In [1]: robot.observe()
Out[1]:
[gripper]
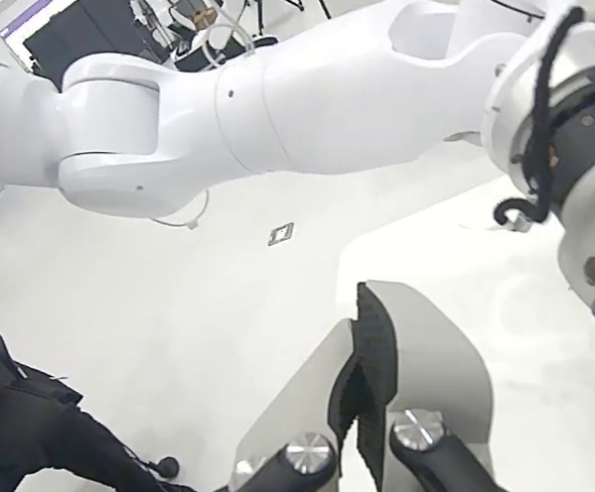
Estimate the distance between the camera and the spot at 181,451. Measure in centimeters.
roughly 171 cm
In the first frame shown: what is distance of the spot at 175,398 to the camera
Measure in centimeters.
roughly 197 cm
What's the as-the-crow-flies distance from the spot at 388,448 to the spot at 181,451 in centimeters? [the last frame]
roughly 182 cm
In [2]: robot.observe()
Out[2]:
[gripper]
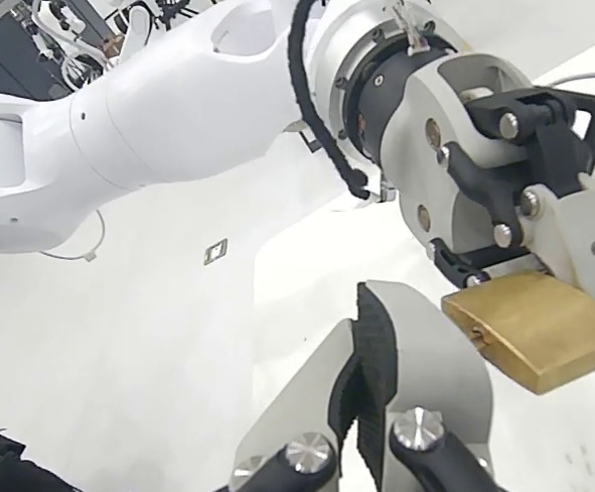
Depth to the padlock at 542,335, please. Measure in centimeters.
roughly 12 cm
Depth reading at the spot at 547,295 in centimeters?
roughly 13 cm
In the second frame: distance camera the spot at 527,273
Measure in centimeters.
roughly 14 cm
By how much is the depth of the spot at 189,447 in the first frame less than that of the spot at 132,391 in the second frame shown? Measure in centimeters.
38 cm
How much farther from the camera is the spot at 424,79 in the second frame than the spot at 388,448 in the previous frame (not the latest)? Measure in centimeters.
9 cm
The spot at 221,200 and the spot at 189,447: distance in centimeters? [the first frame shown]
roughly 194 cm
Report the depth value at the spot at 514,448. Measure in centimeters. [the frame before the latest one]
roughly 31 cm
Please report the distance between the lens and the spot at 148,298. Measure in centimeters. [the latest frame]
roughly 258 cm
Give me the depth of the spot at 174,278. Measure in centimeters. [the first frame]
roughly 283 cm
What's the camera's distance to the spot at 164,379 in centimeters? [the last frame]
roughly 199 cm
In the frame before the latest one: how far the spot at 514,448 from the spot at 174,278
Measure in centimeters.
roughly 265 cm
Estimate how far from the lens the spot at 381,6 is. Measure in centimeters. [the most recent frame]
roughly 23 cm
